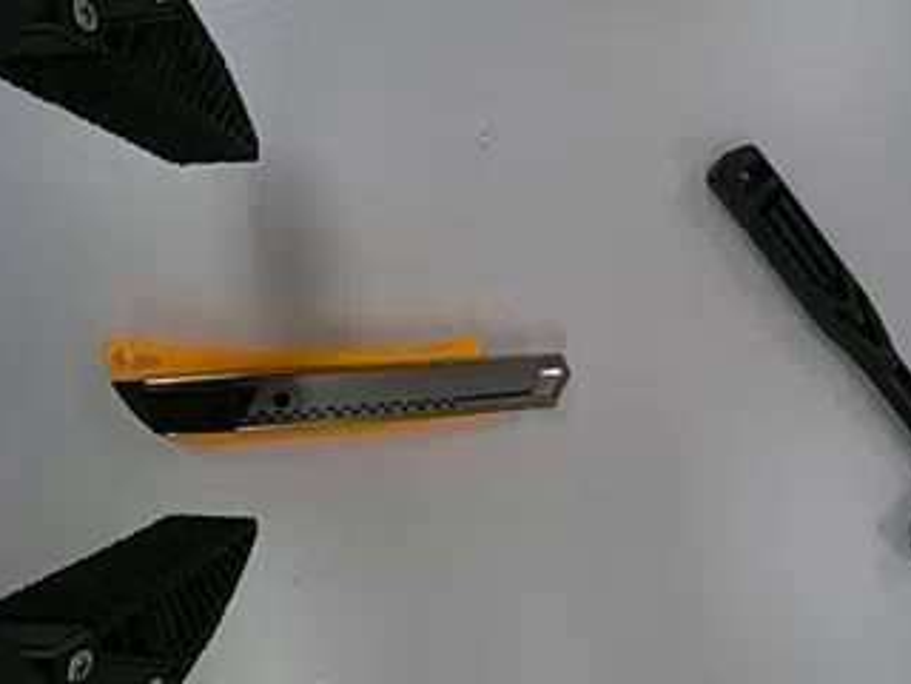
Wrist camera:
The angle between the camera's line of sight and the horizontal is 81°.
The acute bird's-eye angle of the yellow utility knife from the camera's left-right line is 0°.
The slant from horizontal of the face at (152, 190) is 0°.
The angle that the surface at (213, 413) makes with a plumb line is 87°.
